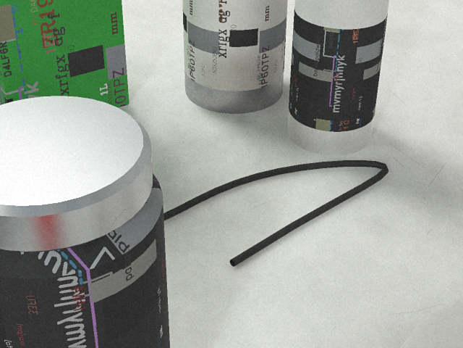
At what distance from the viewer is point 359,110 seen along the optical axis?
0.413 meters

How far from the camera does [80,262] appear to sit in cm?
20.6

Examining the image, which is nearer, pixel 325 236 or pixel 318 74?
pixel 325 236

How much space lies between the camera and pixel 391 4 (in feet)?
1.950

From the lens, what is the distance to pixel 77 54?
16.97 inches

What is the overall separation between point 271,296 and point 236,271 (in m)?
0.021

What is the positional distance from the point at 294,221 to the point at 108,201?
7.16 inches

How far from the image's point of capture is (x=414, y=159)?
423 mm

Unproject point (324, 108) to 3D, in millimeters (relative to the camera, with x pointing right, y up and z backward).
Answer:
(48, 34, -410)

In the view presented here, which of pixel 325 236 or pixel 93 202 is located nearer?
pixel 93 202

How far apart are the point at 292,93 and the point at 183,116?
7.0cm

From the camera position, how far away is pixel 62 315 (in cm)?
21.1

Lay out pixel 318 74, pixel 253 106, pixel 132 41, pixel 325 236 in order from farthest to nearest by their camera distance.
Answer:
pixel 132 41 > pixel 253 106 > pixel 318 74 > pixel 325 236

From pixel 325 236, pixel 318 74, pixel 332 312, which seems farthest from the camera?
pixel 318 74

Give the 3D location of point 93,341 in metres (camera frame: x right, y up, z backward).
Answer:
(-0.038, -0.047, -0.220)

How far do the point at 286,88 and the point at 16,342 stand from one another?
30.1cm

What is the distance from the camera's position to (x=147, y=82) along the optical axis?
491 mm

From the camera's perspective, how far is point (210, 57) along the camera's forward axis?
44.3cm

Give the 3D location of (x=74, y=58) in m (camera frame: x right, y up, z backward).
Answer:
(-0.085, 0.063, -0.431)

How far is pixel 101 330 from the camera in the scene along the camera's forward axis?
219 millimetres

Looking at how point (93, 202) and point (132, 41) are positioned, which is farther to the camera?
point (132, 41)

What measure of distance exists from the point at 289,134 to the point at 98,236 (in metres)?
0.246

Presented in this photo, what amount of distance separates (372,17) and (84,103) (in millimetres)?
193
